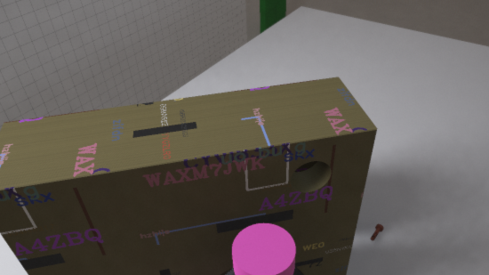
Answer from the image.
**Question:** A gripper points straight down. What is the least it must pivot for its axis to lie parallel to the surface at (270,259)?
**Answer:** approximately 90°

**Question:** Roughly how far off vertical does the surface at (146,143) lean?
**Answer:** approximately 90°

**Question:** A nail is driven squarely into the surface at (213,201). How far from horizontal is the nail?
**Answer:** approximately 0°

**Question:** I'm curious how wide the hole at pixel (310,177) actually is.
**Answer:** approximately 1 inch

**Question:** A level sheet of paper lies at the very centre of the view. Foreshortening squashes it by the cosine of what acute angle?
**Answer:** approximately 51°

